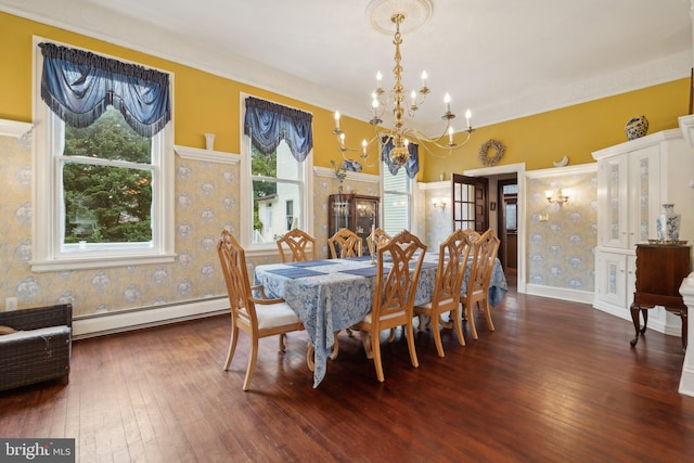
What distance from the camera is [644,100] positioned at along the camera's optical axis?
14.4 feet

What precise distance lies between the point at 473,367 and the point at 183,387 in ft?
7.17

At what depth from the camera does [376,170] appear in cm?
612

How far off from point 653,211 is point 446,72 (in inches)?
117

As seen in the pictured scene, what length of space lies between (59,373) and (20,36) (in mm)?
2957

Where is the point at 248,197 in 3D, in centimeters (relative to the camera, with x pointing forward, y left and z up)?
(441, 131, 45)

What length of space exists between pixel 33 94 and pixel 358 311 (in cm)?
350

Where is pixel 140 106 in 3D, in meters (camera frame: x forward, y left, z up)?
(3.53, 2.20, 1.33)

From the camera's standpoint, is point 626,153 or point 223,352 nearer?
point 223,352

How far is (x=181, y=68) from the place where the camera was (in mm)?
3865

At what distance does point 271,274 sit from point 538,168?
4.83 metres

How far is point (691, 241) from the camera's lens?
3.40 metres

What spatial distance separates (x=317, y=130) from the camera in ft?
16.9

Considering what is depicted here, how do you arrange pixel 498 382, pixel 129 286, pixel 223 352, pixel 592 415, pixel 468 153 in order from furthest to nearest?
pixel 468 153 > pixel 129 286 > pixel 223 352 > pixel 498 382 > pixel 592 415

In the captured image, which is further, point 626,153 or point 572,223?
point 572,223

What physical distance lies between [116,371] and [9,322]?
1.09 meters

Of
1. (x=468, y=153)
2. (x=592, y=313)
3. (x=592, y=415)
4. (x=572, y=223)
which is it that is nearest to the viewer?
(x=592, y=415)

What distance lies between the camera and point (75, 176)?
3.31 metres

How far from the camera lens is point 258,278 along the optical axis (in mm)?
2914

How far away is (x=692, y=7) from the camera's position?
2.61m

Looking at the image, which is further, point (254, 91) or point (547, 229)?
point (547, 229)

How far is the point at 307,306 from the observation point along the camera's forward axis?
2297mm

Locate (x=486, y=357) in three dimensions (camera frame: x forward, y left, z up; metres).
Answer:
(2.86, -1.20, -1.09)
